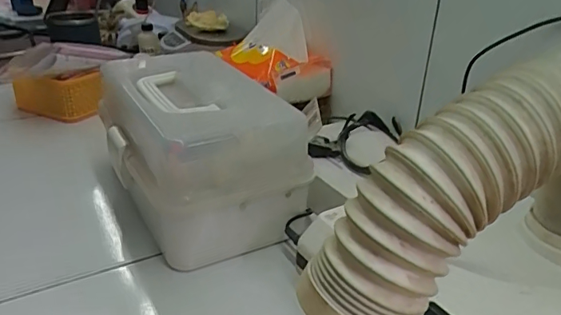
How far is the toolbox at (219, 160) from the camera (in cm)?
50.4
